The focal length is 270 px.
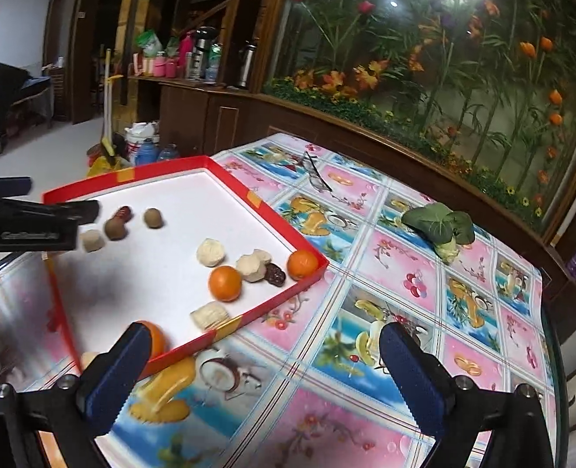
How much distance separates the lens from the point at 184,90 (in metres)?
1.262

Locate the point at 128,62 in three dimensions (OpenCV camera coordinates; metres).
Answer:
(-1.100, -1.259, 1.386)

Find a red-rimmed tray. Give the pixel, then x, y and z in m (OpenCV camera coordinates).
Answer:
(268, 212), at (-0.023, -0.026, 0.325)

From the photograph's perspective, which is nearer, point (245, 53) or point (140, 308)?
point (140, 308)

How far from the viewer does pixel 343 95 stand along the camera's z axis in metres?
1.152

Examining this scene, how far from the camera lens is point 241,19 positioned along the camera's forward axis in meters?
1.122

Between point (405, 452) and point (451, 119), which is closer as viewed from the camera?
point (405, 452)

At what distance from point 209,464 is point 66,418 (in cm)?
13.5

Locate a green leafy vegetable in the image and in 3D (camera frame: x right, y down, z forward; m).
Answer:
(441, 227), at (0.256, -0.014, 0.398)

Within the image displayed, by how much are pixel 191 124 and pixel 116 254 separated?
4.415 feet

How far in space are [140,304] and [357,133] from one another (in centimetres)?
117.8

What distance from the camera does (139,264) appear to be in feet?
0.754

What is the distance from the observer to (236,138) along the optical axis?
1427mm

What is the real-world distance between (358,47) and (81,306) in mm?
1366

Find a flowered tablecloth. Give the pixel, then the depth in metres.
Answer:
[355, 419], 0.174 metres

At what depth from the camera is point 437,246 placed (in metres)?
0.405

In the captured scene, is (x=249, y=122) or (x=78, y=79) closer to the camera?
(x=249, y=122)

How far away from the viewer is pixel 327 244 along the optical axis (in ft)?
1.146

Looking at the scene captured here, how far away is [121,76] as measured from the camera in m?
1.352

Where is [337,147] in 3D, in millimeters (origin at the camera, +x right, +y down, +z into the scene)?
(239, -416, 1232)
